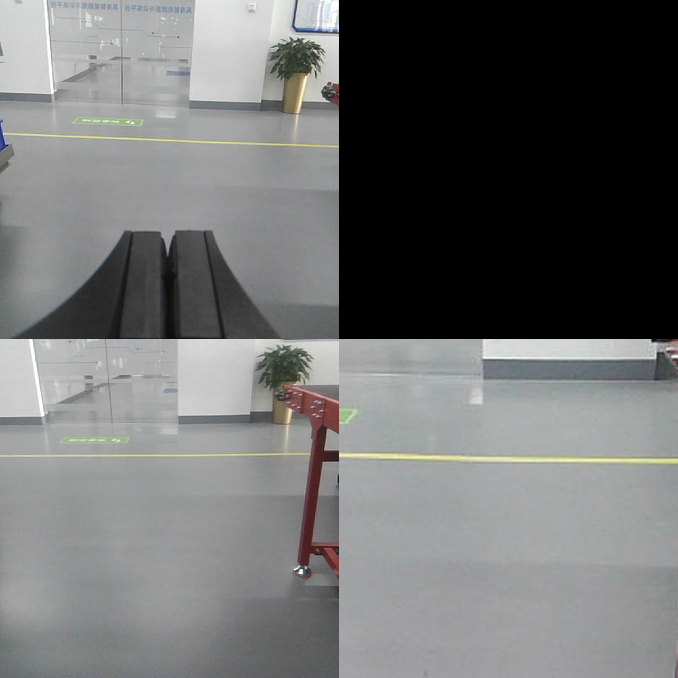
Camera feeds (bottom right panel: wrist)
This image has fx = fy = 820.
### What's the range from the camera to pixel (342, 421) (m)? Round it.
approximately 3.72m

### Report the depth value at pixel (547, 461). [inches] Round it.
approximately 125in

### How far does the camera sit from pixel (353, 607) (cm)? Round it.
approximately 207cm

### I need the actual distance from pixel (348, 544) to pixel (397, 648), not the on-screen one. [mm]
approximately 643mm

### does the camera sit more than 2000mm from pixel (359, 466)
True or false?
true

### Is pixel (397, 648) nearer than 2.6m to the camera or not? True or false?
true

